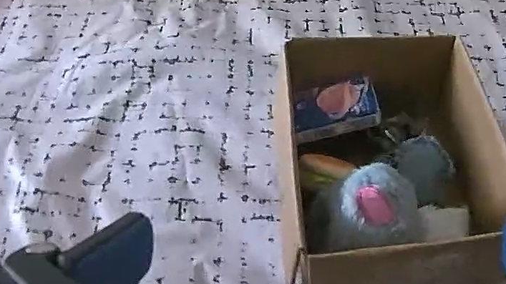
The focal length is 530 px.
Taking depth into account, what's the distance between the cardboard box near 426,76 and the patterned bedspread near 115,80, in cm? About 32.6 centimetres.
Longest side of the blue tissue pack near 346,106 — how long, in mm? It's 72 millimetres long.
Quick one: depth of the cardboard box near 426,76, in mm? Roughly 480 millimetres from the viewpoint.
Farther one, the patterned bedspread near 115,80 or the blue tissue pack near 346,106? the patterned bedspread
